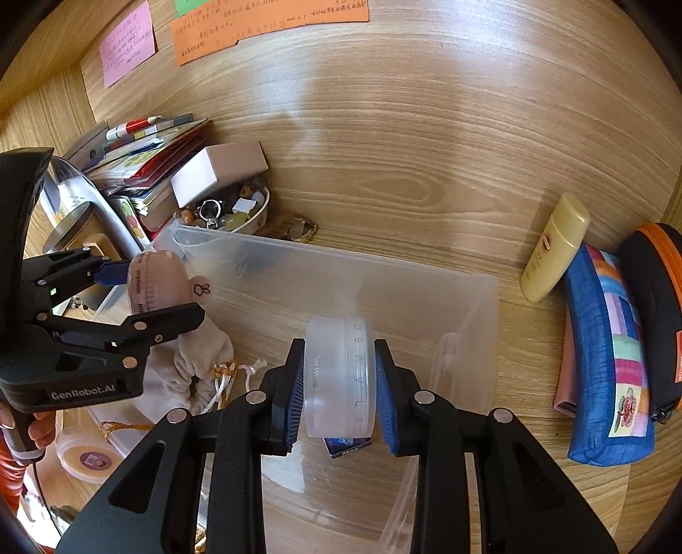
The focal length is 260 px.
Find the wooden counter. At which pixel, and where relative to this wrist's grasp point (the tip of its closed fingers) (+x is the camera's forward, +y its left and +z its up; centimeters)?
(405, 179), offset (8.8, -6.1, 13.0)

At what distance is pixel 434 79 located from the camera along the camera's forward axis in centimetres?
14.2

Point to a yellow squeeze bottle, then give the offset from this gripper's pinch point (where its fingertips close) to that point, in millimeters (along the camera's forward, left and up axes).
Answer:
(552, 247), offset (28, -172, 65)

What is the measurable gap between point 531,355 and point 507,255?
10.8cm

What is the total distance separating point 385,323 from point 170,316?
0.143 metres

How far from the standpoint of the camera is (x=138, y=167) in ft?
0.542

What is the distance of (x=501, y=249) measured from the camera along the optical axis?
22.7 cm

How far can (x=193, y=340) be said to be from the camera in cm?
14.8

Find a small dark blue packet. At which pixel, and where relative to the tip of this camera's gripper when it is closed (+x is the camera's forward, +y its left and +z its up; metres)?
(346, 445), offset (0.008, -0.005, -0.061)

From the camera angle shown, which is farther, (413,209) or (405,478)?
(413,209)

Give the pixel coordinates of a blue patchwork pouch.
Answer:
(610,362)

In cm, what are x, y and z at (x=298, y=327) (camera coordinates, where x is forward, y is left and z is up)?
(20.7, 3.1, -3.5)

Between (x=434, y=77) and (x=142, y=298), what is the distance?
0.249 meters

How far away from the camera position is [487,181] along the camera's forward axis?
18.7 cm

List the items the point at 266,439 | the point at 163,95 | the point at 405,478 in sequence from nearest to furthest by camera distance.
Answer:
the point at 266,439 < the point at 405,478 < the point at 163,95

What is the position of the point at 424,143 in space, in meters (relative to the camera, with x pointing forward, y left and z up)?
(0.186, -0.073, 0.115)

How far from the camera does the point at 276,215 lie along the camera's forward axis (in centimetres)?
28.6

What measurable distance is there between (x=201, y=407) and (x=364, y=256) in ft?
0.453

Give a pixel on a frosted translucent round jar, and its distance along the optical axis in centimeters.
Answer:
[340, 375], 9.8 centimeters

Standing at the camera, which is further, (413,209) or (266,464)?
(413,209)

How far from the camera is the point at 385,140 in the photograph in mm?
197

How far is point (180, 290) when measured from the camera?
14.3 cm
